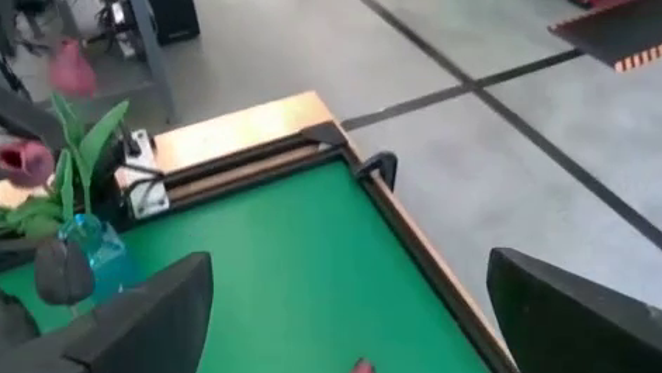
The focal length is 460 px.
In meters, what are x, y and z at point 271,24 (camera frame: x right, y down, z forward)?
(-0.354, -0.958, 2.704)

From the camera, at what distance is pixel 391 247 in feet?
2.065

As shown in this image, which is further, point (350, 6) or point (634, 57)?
point (350, 6)

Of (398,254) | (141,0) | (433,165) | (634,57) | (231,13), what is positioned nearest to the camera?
(398,254)

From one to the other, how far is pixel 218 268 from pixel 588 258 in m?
1.455

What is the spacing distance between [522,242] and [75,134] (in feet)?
5.000

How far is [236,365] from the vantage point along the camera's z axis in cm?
51.8

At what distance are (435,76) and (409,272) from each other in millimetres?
1917

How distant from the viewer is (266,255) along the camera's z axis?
2.032ft

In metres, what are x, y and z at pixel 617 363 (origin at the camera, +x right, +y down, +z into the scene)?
(0.043, 0.027, 0.070)

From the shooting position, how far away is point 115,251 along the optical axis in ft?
1.709

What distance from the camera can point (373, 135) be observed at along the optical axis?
203.7 cm

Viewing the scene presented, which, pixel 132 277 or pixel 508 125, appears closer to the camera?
pixel 132 277

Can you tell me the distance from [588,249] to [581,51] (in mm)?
1341

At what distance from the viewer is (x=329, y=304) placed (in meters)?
0.571

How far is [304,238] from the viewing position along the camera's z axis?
64.0 centimetres

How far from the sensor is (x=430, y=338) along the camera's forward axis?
0.542 meters

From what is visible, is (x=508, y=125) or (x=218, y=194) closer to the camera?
(x=218, y=194)

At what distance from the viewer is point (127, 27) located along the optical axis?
6.826ft

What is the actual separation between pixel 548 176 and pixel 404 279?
59.57 inches

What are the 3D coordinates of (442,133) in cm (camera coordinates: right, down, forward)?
(48.5, -23.4, 205.1)

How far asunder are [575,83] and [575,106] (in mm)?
188

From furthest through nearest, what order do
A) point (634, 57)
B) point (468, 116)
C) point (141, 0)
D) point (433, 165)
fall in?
point (634, 57)
point (468, 116)
point (433, 165)
point (141, 0)
